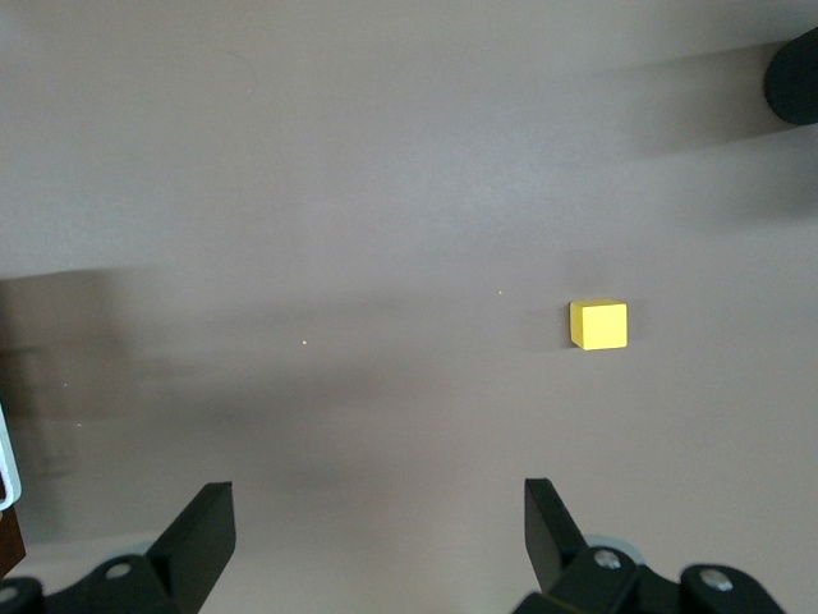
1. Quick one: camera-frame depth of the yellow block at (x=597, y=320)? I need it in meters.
0.552 meters from the camera.
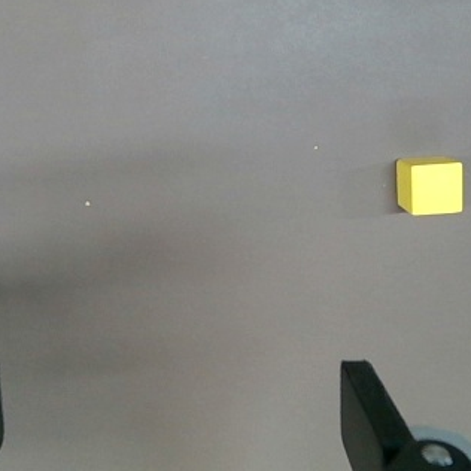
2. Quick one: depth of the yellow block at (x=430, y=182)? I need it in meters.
0.555 meters from the camera.
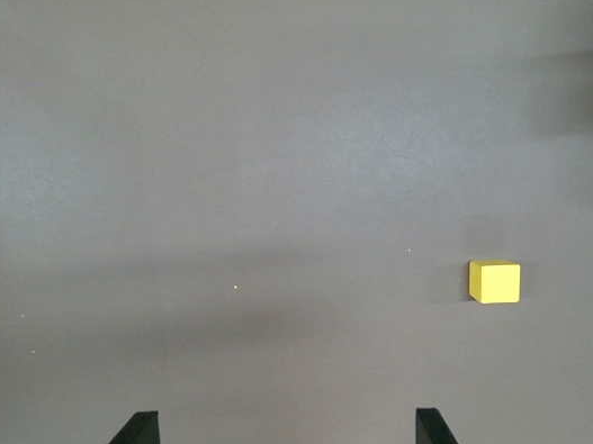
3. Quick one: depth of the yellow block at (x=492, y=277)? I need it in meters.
0.555 meters from the camera.
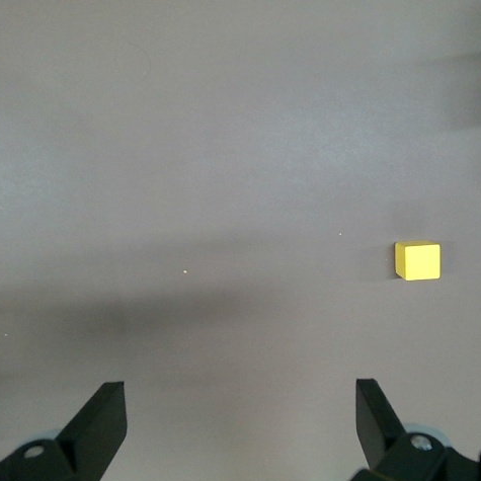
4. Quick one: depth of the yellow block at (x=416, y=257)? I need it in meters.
0.555 meters from the camera.
